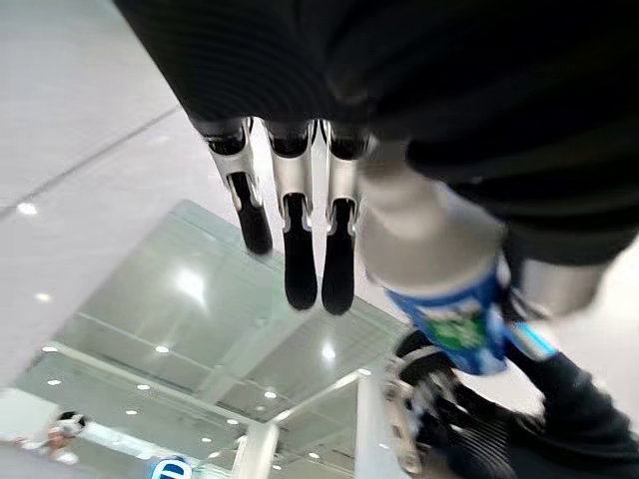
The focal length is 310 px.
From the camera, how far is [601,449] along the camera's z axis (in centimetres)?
19.3

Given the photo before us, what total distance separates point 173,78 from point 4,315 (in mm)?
639

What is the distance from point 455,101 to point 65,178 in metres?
0.82

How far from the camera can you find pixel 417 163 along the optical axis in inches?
2.56

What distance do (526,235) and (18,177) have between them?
839 mm

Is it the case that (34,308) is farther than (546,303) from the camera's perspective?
Yes

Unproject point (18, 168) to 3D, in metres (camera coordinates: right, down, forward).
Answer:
(-0.595, -0.175, 0.600)

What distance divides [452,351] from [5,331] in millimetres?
639

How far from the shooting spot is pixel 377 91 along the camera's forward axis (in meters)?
0.06

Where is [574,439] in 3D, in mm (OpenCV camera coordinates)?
(162, 118, 201)

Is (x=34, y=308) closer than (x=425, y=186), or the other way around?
(x=425, y=186)

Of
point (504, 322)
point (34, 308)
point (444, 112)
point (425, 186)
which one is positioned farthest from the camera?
point (34, 308)

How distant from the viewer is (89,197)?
0.67m

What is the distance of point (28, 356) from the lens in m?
0.48

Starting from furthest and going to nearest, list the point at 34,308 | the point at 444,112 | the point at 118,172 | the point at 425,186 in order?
the point at 118,172 > the point at 34,308 > the point at 425,186 > the point at 444,112

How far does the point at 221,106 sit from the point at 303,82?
0.02 m

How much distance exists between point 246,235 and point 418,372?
15.4 cm

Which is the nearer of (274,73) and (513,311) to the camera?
(274,73)

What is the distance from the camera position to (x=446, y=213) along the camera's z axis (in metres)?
0.12

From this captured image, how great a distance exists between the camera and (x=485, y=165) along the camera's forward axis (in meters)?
0.06

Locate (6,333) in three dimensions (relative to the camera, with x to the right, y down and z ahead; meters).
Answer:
(-0.487, 0.116, 0.473)

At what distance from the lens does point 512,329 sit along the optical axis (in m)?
0.19

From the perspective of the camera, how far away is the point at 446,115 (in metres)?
0.05
